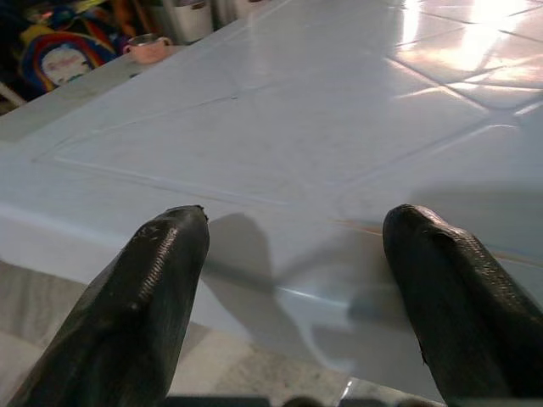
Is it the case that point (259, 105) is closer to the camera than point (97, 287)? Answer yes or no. no
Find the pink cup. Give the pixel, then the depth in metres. (148, 47), 1.107 meters
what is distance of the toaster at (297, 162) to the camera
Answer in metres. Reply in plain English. No toaster in view, so I can't say.
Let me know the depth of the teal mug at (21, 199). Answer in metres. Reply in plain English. There isn't a teal mug in this view.
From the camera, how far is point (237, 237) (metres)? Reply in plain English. The distance between the lens and point (237, 237) is 0.121 meters.
